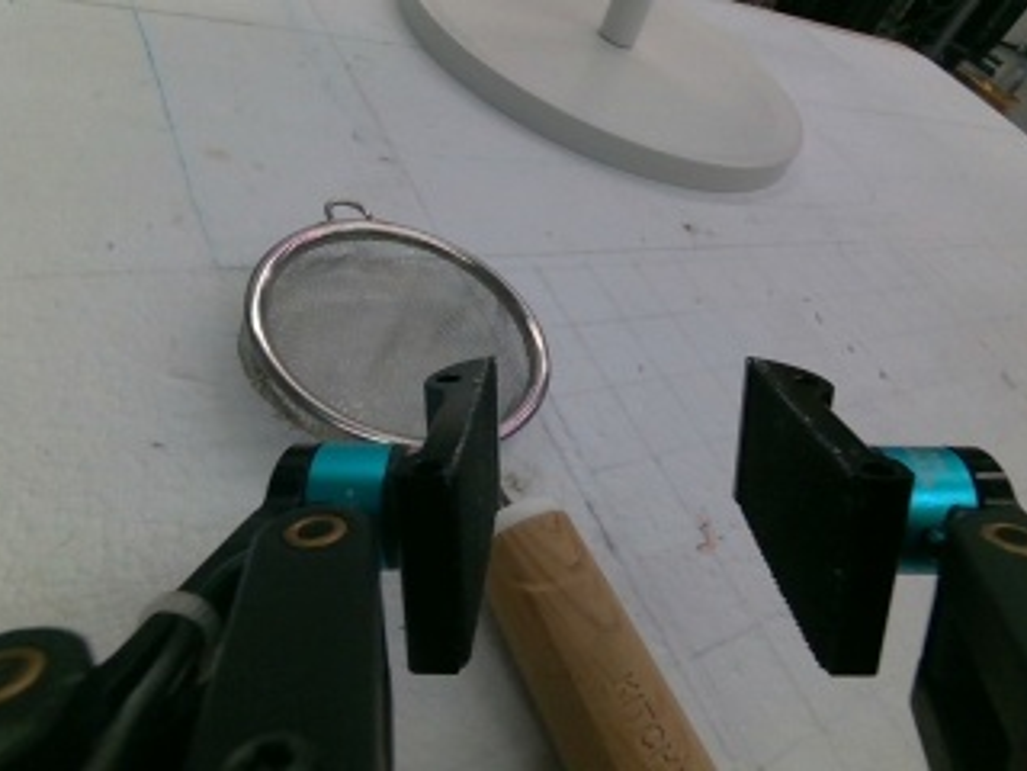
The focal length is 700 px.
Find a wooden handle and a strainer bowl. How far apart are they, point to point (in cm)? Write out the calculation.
Wooden handle: at (582, 640), depth ~ 11.7 cm
Strainer bowl: at (389, 329), depth ~ 17.3 cm
Gap across the image ~ 7.3 cm
Depth gap = 17.3 - 11.7 = 5.6 cm
Distance = sqrt(gap across the image**2 + depth gap**2) = sqrt(7.3**2 + 5.6**2) = 9.2 cm
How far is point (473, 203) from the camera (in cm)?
22.5
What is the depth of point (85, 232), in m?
0.158
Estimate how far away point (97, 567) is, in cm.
11.4
